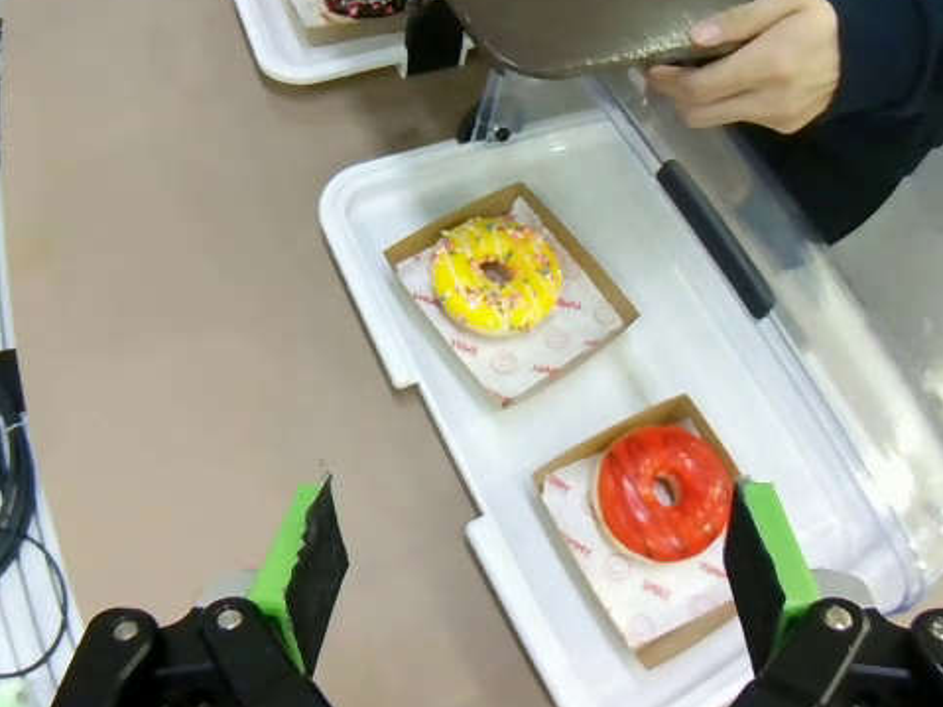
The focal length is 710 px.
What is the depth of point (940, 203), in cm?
207.5
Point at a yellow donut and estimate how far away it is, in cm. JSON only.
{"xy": [493, 266], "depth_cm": 50.8}
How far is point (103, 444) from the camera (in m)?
0.417
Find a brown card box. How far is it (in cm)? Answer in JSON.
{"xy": [672, 412], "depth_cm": 48.1}
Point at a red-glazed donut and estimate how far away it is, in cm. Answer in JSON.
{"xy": [650, 467], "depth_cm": 45.0}
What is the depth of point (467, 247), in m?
0.509
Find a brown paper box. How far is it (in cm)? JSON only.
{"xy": [323, 30], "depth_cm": 59.8}
